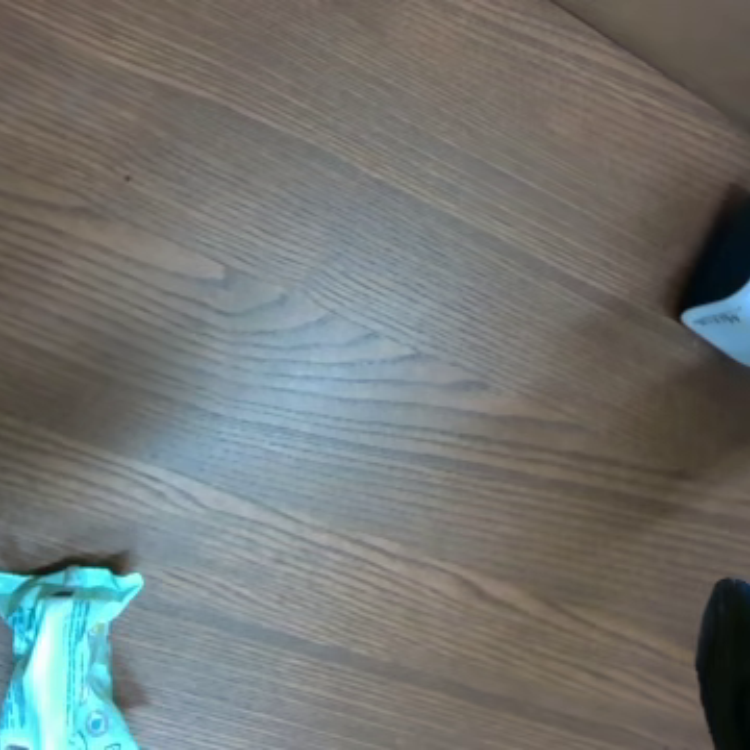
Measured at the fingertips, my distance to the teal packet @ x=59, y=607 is 29.2 centimeters.
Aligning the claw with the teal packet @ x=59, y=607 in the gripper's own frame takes 13.8 centimeters left and 18.1 centimeters down.
